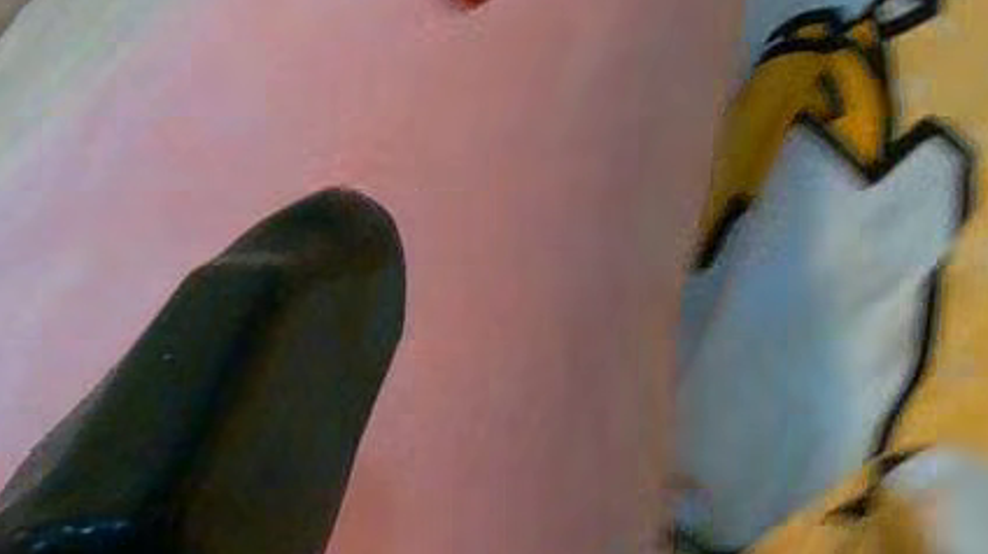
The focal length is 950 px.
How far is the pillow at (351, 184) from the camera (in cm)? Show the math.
Physical span ~ 15.3 cm
Opposite edges: (40, 137), (692, 237)
Span in pixels = sqrt((692 - 40)**2 + (237 - 137)**2) = 660 px
Distance = focal length * physical span / span in pixels = 950 * 15.3 / 660 = 22.0 cm
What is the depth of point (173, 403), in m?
0.063
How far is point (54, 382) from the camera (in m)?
0.160
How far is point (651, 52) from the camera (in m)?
0.225
